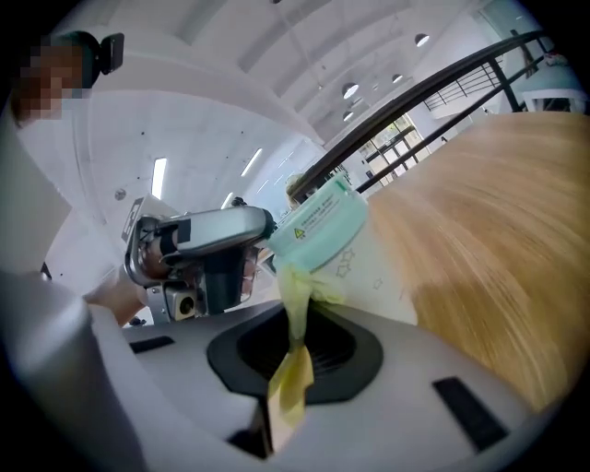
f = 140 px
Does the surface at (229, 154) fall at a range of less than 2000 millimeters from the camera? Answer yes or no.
no

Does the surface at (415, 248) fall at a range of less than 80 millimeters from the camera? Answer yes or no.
no

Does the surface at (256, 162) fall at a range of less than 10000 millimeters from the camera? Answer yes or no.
yes

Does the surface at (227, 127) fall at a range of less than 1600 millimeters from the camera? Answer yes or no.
no

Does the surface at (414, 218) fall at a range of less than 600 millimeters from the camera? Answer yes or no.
yes

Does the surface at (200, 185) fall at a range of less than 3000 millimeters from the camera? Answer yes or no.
no

